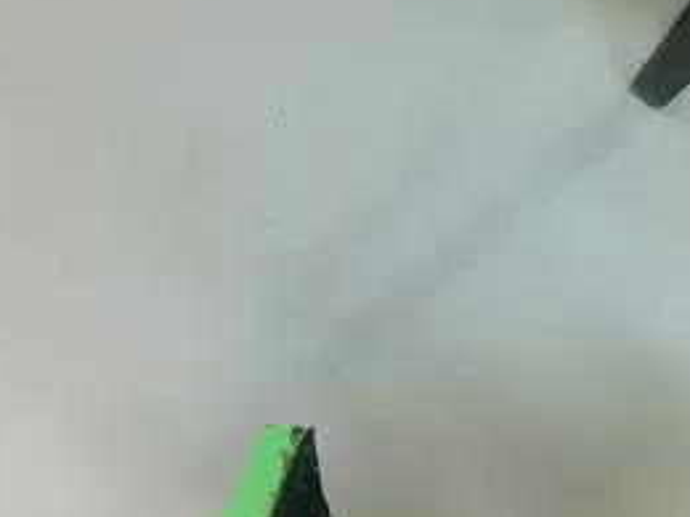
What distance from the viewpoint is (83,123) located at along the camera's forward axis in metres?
0.28

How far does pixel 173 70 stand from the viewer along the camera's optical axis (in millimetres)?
273

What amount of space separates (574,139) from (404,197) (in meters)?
0.05

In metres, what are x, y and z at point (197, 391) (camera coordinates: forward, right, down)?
(0.266, -0.041, 0.037)

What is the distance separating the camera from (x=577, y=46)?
0.839 ft

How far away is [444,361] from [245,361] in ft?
0.18

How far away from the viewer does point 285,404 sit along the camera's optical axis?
262 millimetres

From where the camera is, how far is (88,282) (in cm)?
27.3

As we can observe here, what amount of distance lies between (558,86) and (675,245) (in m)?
0.05

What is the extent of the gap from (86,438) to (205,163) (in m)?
0.09

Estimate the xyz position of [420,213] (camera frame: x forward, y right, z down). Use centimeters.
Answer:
(26.0, 2.0, -1.2)

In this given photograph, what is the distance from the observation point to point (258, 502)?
0.12 m

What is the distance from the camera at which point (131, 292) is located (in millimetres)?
271

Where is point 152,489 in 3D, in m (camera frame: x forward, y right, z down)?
(0.267, -0.055, 0.065)

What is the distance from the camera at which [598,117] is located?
0.832ft

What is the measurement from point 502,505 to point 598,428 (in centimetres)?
3.3

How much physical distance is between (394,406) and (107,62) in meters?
0.13

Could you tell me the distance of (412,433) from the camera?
0.26 meters
